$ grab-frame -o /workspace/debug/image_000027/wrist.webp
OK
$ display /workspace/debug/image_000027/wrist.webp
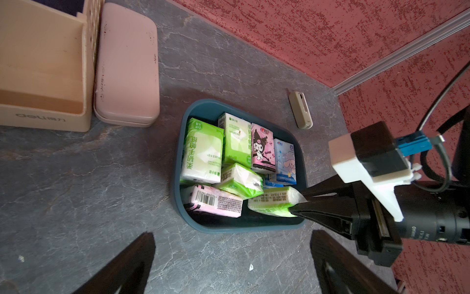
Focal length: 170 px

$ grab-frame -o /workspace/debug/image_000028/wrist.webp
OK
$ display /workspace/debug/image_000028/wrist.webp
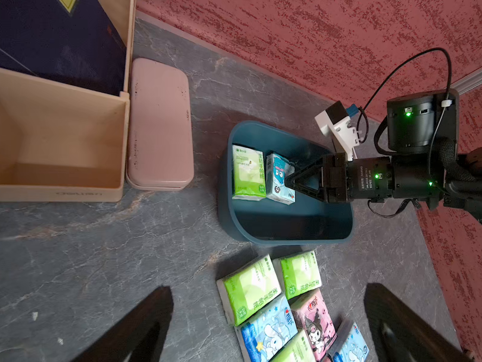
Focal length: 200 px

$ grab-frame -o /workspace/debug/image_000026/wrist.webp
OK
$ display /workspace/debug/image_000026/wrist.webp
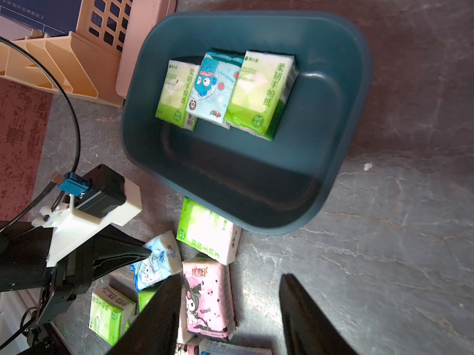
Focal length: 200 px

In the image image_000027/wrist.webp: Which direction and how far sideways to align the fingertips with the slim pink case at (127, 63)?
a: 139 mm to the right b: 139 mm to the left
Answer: b
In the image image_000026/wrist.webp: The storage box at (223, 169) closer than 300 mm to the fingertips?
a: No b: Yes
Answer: b
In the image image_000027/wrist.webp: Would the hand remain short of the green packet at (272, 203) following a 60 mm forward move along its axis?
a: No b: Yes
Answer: b
